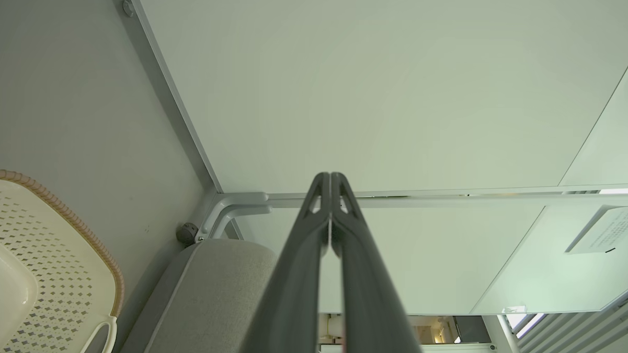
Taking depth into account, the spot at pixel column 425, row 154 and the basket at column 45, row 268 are 0.825m apart.
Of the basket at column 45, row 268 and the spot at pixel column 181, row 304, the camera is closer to the basket at column 45, row 268.
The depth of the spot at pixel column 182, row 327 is 0.512m.
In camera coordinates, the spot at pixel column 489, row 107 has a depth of 0.598m.
